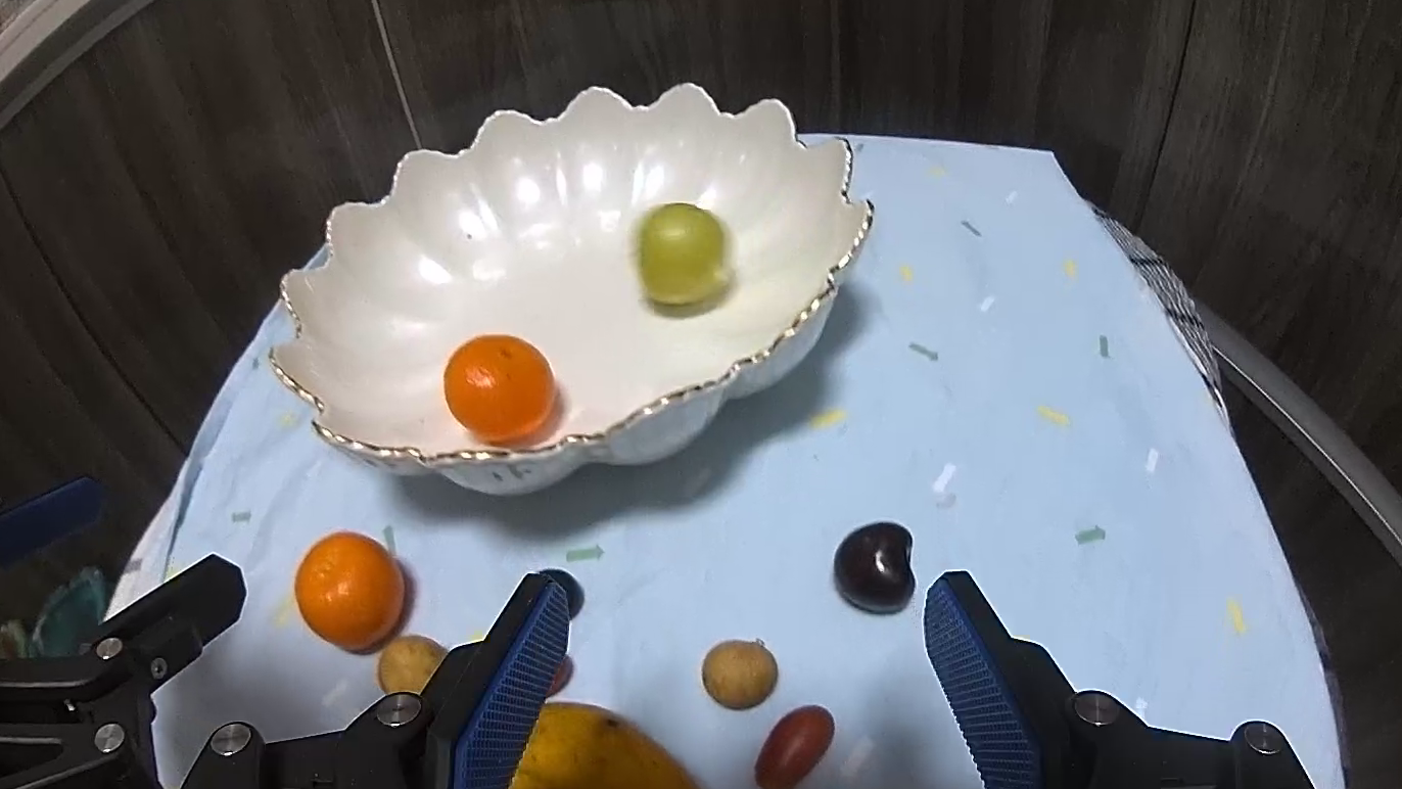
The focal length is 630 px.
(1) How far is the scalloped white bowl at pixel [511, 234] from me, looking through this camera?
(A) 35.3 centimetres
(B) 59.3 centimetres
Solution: A
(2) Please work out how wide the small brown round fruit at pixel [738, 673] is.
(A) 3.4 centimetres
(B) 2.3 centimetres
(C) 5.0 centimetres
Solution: B
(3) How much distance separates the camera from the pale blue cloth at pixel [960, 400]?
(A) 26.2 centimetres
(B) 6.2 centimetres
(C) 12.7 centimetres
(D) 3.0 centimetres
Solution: A
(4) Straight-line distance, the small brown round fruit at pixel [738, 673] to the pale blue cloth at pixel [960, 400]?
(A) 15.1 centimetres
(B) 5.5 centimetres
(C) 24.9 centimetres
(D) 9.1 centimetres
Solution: A
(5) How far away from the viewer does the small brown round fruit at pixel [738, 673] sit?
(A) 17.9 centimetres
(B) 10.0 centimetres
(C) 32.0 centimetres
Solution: A
